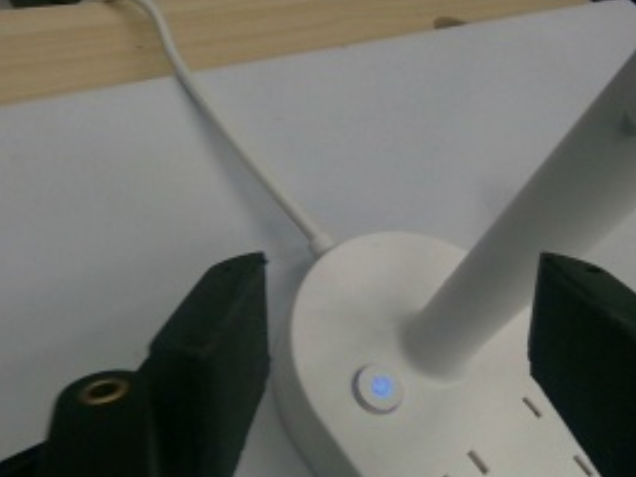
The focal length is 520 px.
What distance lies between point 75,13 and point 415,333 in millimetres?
277

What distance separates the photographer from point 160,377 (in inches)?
2.76

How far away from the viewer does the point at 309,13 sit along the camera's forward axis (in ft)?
1.25

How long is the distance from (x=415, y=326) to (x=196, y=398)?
109 millimetres

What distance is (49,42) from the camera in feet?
0.97

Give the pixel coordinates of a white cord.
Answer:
[215,114]

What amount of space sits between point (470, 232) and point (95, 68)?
21.8cm

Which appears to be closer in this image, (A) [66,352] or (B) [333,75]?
(A) [66,352]

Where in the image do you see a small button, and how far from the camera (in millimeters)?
(379, 389), 159 millimeters

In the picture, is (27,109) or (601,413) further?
(27,109)

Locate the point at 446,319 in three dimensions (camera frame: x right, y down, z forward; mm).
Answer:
(38, 24, 152)

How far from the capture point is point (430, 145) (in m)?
0.29

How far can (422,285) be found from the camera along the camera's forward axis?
0.626 feet

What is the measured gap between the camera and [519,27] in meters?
0.41

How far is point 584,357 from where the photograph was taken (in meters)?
0.08

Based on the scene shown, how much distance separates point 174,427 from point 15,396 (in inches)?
4.81

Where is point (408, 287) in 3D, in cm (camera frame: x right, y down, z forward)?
(3.3, 1.8, 18.8)

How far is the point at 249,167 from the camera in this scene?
23.5 cm

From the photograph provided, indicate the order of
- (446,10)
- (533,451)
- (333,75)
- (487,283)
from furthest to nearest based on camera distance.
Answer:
1. (446,10)
2. (333,75)
3. (533,451)
4. (487,283)
